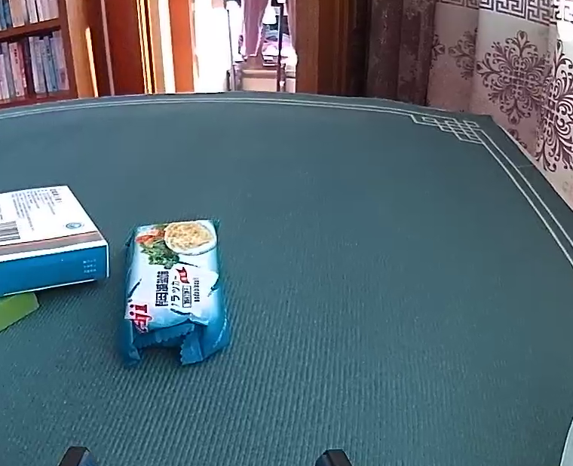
**What's the front-to-back distance from the point at x=184, y=409 to the point at x=240, y=44, relative to the camera (cm)? No need to be exact. Don't use digits.**
two hundred eighty-six centimetres

**Between the point at x=240, y=44 and the point at x=184, y=409, what's the distance (cm)? No need to be exact. Don't use digits.**
three hundred eighteen centimetres

**how far the point at x=240, y=27 from the point at x=240, y=221
Give it in cm. No need to be exact. Don't use digits.**
two hundred ninety-seven centimetres

**The point at x=90, y=84 is less than 73 centimetres from camera, true? Reply YES or NO.**
NO

**How much distance separates the camera from the point at x=73, y=443 (cm)? No need to be exact. Don't use digits.**
fifteen centimetres

**how far between the point at x=73, y=443 and the point at x=467, y=133
Give it in cm. No need to be exact. Don't use digits.**
forty-seven centimetres

